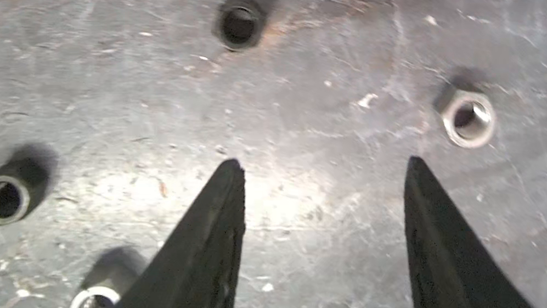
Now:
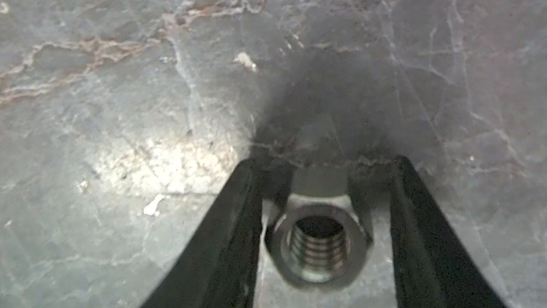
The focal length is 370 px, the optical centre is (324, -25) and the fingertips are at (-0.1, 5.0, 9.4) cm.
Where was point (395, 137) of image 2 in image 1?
[503, 72]
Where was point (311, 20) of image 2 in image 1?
[468, 3]
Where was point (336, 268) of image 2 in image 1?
[477, 134]
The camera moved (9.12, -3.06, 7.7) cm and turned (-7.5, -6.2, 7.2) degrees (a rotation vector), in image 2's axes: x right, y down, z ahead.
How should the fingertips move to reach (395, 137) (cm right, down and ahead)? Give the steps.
In image 1: (503, 72)
Lens distortion: small
With the camera's turn undone = (503, 72) rotated by (7.5, 6.2, -7.2) degrees = (559, 0)
Shift in x = 559 - 395 = 164 px
Pixels from centre = 559 - 324 = 235 px
Depth = (focal length * move right - pixels from centre * move ahead) / shift = (370 * 9.12 - 235 * 7.7) / 164 = (3374.4 - 1809.5) / 164 = 1564.9 / 164 = 9.5 cm
Right of the camera ≈ 1.8 cm
Down from the camera ≈ 3.9 cm
Offset = (right, down, depth) - fingertips = (1.8, 3.9, 9.5) - (-0.1, 5.0, 9.4) = (1.9, -1.1, 0.1) cm
Would the fingertips close on that exact spot? maybe
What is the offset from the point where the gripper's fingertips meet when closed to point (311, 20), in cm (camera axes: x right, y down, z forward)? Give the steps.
In image 1: (468, 3)
Lens distortion: small
With the camera's turn undone = (468, 3) rotated by (7.5, 6.2, -7.2) degrees = (516, -67)
Shift in x = 516 - 311 = 205 px
Pixels from centre = 516 - 324 = 192 px
Depth = (focal length * move right - pixels from centre * move ahead) / shift = (370 * 9.12 - 192 * 7.7) / 205 = (3374.4 - 1478.4) / 205 = 1896 / 205 = 9.2 cm
Right of the camera = (x - centre x) * depth / focal length = (311 - 324) * 9.2 / 370 = -0.3 cm
Down from the camera = (y - centre y) * depth / focal length = (20 - (-25)) * 9.2 / 370 = 1.1 cm
Offset = (right, down, depth) - fingertips = (-0.3, 1.1, 9.2) - (-0.1, 5.0, 9.4) = (-0.2, -3.9, -0.2) cm
Would the fingertips close on that exact spot? no
